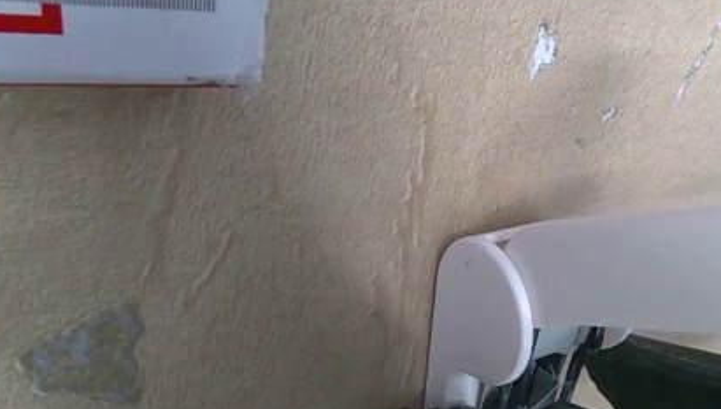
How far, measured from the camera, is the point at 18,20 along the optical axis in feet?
0.25

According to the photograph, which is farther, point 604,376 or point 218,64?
point 604,376

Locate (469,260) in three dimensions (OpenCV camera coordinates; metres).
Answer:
(0.019, 0.010, 0.127)

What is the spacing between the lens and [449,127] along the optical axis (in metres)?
0.12

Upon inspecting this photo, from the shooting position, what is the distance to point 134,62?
83 mm

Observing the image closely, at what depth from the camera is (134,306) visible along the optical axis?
4.40 inches

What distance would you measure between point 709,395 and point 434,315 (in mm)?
53

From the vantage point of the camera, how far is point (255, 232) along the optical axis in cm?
11.6

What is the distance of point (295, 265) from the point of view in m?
0.12

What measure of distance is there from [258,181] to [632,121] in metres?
0.08

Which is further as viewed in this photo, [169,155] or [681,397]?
[681,397]

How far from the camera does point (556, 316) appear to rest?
11.3 centimetres

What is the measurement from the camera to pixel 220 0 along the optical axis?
0.277ft

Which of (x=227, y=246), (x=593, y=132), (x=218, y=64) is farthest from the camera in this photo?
(x=593, y=132)

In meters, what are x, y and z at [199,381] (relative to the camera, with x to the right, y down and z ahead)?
(-0.025, 0.028, 0.122)

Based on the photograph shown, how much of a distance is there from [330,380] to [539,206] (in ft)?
0.17

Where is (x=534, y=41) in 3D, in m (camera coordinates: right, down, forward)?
(0.029, -0.027, 0.126)

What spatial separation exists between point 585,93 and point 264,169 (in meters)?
0.06

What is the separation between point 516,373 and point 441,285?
0.02 m

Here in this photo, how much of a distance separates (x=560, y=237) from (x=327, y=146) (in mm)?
37

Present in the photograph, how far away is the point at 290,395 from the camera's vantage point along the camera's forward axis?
0.13 metres

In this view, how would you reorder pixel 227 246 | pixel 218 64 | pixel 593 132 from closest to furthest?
pixel 218 64
pixel 227 246
pixel 593 132
